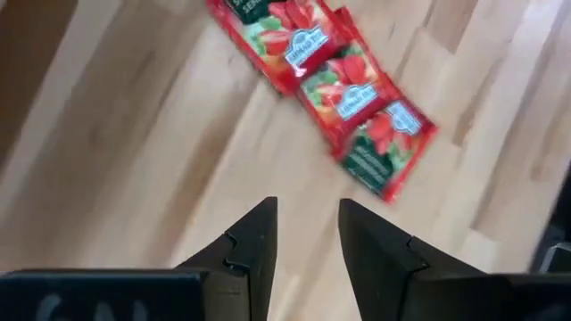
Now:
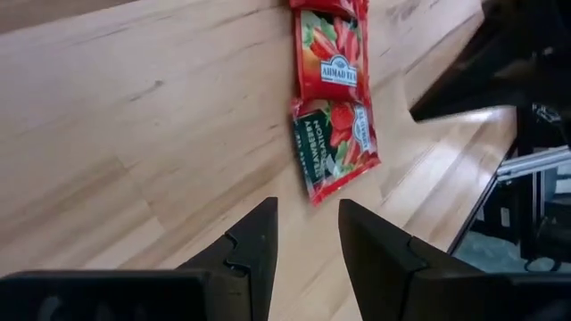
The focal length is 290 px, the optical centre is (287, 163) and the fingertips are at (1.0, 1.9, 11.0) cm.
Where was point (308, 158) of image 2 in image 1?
[368, 178]
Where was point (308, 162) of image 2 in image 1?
[369, 180]
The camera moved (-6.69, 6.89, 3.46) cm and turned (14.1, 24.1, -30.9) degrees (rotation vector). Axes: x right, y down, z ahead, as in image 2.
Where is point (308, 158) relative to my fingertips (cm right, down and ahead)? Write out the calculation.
In image 1: (368, 178)
Lens distortion: small
Without the rotation = (368, 178) rotated by (-14.1, -24.1, 30.9) degrees = (210, 257)
Shift in y = 257 - 158 = 99 px
Pixels from centre = 257 - 163 = 94 px
Depth = (focal length * move down - pixels from centre * move ahead) / shift = (290 * 6.89 - 94 * 3.46) / 99 = (1998.1 - 325.24) / 99 = 1672.86 / 99 = 16.9 cm
Right of the camera = (x - centre x) * depth / focal length = (308 - 287) * 16.9 / 290 = 1.2 cm
Down from the camera = (y - centre y) * depth / focal length = (158 - 163) * 16.9 / 290 = -0.3 cm
From the fingertips = (right, down, depth) - fingertips = (1.2, -0.3, 16.9) - (1.0, 1.9, 11.0) = (0.2, -2.2, 5.9) cm
Between the fingers? no
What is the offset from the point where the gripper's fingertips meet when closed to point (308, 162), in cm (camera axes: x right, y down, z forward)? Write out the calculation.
In image 1: (369, 180)
Lens distortion: small
Without the rotation = (369, 180) rotated by (-14.1, -24.1, 30.9) degrees = (210, 259)
Shift in x = 210 - 308 = -98 px
Pixels from centre = 210 - 287 = -77 px
Depth = (focal length * move right - pixels from centre * move ahead) / shift = (290 * (-6.69) - (-77) * 3.46) / (-98) = (-1940.1 - (-266.42)) / (-98) = -1673.68 / (-98) = 17.1 cm
Right of the camera = (x - centre x) * depth / focal length = (308 - 287) * 17.1 / 290 = 1.2 cm
Down from the camera = (y - centre y) * depth / focal length = (162 - 163) * 17.1 / 290 = -0.1 cm
From the fingertips = (right, down, depth) - fingertips = (1.2, -0.1, 17.1) - (1.0, 1.9, 11.0) = (0.2, -2.0, 6.1) cm
Between the fingers? no
